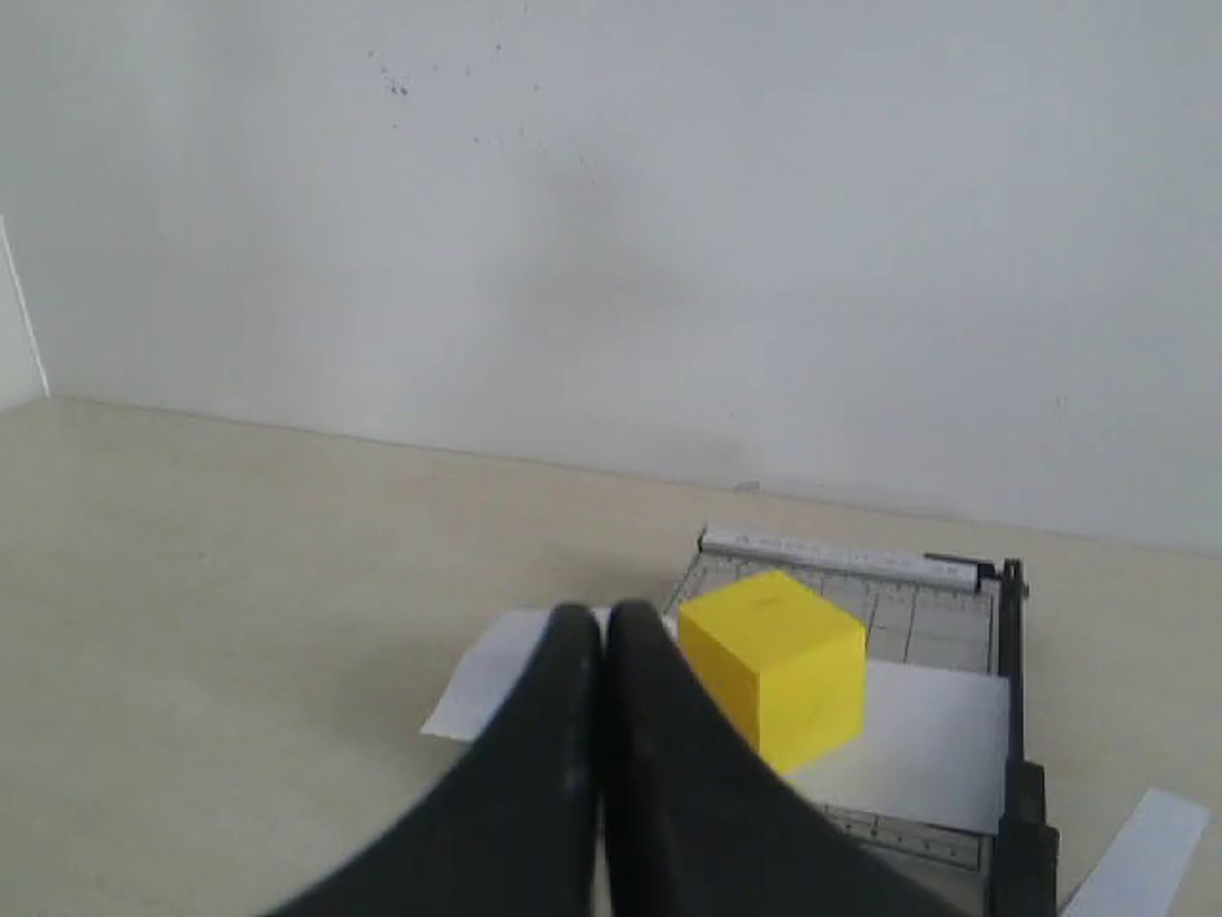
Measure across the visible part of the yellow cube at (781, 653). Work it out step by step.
Real size ≈ 8.5 cm
Opposite edges: (738, 581), (837, 746)
Size in the image = √((837 - 738)² + (746 - 581)²) = 192 px
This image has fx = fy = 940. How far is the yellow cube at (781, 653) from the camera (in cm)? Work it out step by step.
Distance from the camera = focal length · real size / size in the image = 940 · 8.5 / 192 = 41.6 cm
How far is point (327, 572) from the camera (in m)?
0.689
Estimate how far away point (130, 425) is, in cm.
101.3
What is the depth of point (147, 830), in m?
0.466
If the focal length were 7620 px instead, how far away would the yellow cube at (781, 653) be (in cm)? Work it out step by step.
Distance from the camera = focal length · real size / size in the image = 7620 · 8.5 / 192 = 337.3 cm
